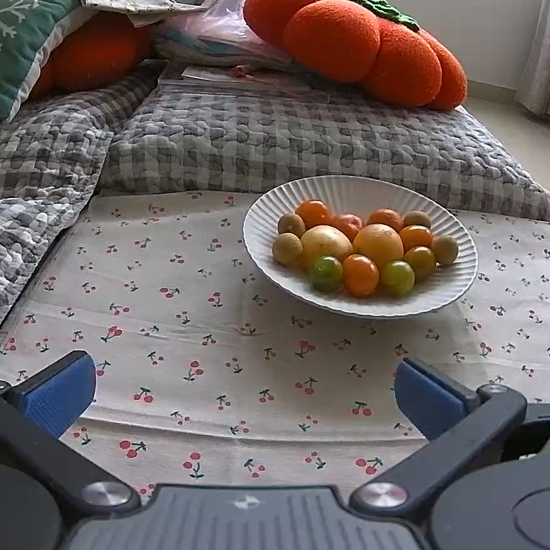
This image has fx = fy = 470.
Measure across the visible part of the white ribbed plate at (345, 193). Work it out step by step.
True size ≈ 20.8 cm
Edges: (244, 220), (476, 274)
Size in the image = √((476 - 244)² + (274 - 220)²) = 238 px
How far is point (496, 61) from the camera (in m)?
2.121
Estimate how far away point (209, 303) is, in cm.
39.0
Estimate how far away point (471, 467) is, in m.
0.067
